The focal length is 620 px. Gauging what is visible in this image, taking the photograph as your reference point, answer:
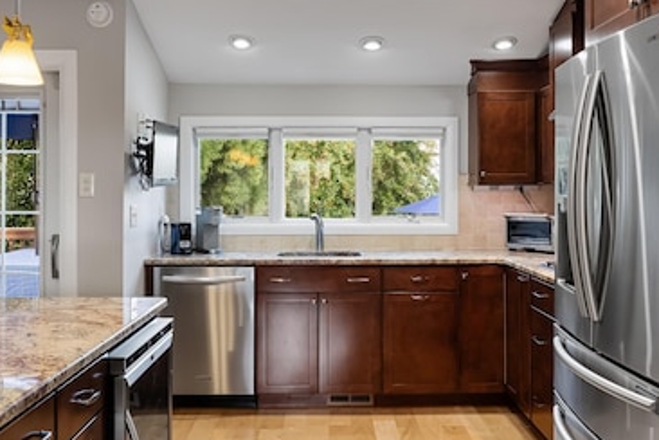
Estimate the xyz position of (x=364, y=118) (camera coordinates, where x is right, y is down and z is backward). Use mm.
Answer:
(250, -725, -4363)

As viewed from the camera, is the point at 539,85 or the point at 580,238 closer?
the point at 580,238

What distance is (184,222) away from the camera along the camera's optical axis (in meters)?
4.27

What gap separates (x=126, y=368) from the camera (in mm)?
1734

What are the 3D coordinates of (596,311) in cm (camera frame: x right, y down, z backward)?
(76, 26, -176)

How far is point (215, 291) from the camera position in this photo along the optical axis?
370 centimetres

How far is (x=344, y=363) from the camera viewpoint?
3.77 meters

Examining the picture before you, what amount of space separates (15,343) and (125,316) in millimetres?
404

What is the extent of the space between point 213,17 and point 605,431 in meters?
2.85

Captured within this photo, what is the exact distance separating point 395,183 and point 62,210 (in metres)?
2.27

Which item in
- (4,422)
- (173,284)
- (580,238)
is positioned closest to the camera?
(4,422)

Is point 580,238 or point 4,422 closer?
point 4,422

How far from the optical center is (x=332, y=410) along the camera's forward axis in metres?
3.77

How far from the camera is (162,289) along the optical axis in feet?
12.2

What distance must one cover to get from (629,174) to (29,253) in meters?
2.89

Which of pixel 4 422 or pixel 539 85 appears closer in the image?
pixel 4 422

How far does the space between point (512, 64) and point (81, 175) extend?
2666 millimetres

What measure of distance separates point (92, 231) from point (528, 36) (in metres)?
2.75

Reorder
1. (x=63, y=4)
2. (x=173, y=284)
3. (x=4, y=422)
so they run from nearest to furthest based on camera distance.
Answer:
(x=4, y=422) → (x=63, y=4) → (x=173, y=284)

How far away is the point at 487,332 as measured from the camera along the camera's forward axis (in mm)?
3764

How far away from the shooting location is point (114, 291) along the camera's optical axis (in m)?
3.22

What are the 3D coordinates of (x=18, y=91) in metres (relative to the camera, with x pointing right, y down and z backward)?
(-1.62, -0.67, -3.22)

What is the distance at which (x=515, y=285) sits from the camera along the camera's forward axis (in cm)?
353
